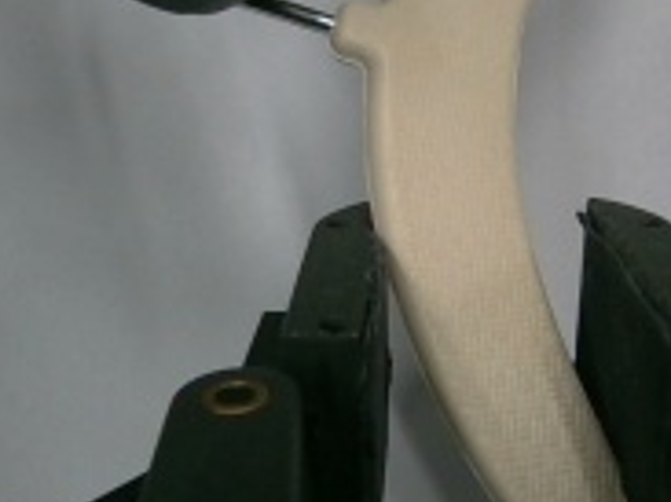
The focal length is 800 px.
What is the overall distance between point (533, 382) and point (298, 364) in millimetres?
25

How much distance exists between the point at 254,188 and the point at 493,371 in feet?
0.21

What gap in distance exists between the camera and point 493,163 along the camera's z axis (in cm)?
8.6

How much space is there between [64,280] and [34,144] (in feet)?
0.09

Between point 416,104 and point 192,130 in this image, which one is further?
point 192,130

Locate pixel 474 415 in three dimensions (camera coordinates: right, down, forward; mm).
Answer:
(14, 16, 78)

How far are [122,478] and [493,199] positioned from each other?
65 mm

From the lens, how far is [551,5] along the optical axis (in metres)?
0.15

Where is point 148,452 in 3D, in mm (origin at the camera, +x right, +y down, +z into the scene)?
(-25, 28, 115)

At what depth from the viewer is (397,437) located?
0.11m

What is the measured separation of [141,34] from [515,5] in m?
0.08

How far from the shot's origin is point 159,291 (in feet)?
0.41

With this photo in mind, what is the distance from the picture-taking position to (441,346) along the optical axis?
80 mm

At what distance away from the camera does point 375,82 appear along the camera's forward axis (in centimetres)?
8.8

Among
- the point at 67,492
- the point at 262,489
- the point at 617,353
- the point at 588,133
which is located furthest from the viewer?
the point at 588,133

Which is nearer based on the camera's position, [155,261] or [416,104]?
[416,104]

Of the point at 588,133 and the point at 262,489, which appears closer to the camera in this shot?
the point at 262,489

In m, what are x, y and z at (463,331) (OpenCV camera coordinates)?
(0.013, 0.008, 0.080)

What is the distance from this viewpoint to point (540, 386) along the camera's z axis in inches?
3.08

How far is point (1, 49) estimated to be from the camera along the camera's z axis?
0.15m

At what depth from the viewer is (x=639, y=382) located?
7.0 centimetres

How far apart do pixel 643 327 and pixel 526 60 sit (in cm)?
8.3

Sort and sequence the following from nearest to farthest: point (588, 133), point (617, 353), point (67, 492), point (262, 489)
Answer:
point (262, 489) < point (617, 353) < point (67, 492) < point (588, 133)
